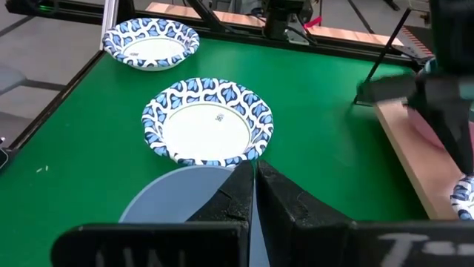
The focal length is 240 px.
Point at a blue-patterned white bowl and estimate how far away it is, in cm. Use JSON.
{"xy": [150, 44], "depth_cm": 52.9}
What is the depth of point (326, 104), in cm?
45.3
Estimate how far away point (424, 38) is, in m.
2.860
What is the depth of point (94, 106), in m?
0.382
